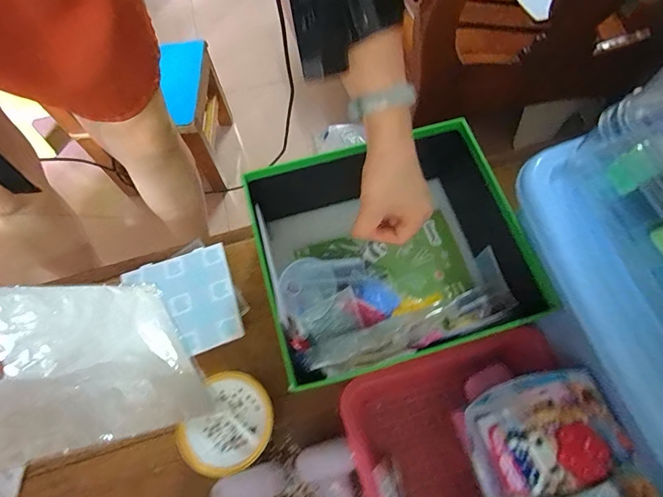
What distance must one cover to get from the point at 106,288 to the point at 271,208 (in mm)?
686

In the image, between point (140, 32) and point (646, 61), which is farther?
point (646, 61)

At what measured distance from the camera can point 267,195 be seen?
3.285 feet

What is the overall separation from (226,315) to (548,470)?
0.385m

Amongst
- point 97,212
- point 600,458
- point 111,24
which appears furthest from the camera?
point 97,212

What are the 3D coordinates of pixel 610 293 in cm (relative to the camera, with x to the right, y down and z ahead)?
(23.2, 3.7, 31.7)

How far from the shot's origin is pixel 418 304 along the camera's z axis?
479 millimetres

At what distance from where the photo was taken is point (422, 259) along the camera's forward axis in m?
0.526

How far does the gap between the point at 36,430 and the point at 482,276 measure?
1.550ft

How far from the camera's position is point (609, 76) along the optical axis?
758 mm

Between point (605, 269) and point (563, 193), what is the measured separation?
7.6cm

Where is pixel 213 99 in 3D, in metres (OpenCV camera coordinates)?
(-0.302, -0.383, 0.978)

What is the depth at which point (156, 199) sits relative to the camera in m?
0.660

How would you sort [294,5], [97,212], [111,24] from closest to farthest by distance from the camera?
[294,5] < [111,24] < [97,212]

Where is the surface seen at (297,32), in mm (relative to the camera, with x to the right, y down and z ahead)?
(-23, -151, 266)

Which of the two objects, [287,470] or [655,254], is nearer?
[655,254]

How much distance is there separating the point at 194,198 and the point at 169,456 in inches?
16.13

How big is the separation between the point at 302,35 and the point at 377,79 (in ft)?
0.228

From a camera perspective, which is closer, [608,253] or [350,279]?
[608,253]

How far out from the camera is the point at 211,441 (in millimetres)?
446

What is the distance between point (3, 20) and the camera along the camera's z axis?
34.4 cm

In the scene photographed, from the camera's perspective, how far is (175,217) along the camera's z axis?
714mm

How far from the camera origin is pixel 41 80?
38.7cm
